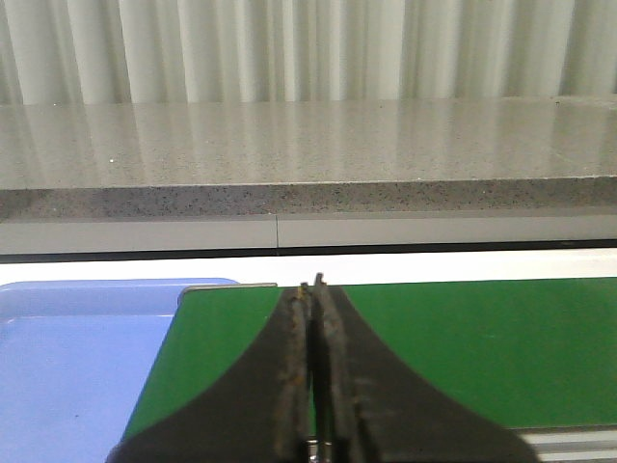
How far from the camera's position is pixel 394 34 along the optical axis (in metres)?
1.018

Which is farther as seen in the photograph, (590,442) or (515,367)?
(515,367)

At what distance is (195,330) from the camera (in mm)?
336

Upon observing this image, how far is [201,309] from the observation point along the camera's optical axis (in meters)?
0.359

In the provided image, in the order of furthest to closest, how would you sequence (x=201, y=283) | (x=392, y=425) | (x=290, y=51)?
1. (x=290, y=51)
2. (x=201, y=283)
3. (x=392, y=425)

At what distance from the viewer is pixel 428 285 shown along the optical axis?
1.254 feet

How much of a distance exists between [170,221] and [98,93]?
0.633 meters

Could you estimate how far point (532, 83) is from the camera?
108.4 centimetres

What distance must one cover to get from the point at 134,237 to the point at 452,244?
0.392m

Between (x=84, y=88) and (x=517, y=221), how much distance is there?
3.090 feet

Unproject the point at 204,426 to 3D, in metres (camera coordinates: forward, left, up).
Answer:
(0.061, 0.013, -0.028)

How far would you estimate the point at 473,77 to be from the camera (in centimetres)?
108.4

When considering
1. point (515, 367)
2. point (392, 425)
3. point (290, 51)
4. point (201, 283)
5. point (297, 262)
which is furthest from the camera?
point (290, 51)

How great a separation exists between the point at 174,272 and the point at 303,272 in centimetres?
15.0

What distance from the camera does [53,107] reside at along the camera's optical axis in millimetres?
1046

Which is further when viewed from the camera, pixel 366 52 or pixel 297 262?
pixel 366 52

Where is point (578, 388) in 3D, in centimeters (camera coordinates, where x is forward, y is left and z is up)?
(27.7, -15.7, -10.4)

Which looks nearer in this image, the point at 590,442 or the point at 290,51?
the point at 590,442

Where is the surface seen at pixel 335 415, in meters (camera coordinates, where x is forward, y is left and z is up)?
(0.074, -0.004, -0.032)

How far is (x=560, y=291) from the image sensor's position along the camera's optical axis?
37.0 cm

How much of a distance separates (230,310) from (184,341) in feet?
0.143

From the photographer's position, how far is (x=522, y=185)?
1.801 ft

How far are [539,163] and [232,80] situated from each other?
691 millimetres
